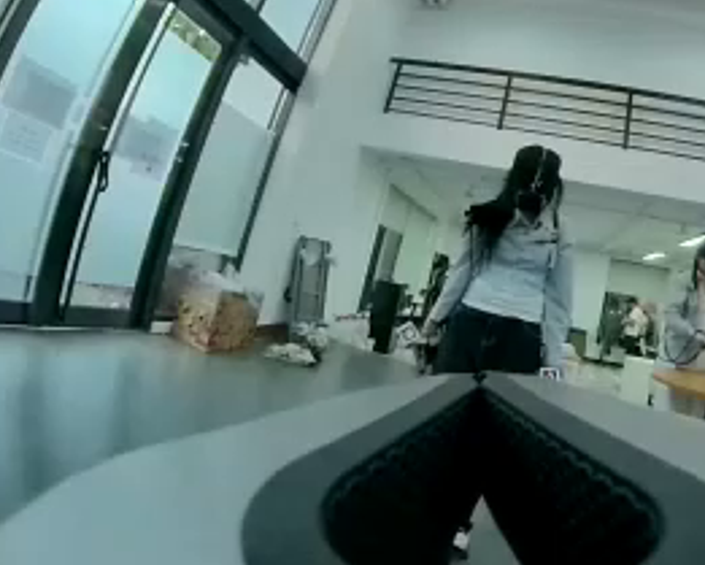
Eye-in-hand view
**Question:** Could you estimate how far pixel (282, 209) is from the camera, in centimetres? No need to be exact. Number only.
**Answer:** 405

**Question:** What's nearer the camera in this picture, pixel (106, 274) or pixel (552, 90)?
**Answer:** pixel (106, 274)

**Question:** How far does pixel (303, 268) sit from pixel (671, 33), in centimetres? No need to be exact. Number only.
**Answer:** 545

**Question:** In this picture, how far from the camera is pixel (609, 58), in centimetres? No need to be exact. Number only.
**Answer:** 383

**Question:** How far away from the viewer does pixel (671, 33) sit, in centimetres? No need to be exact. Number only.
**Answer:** 351

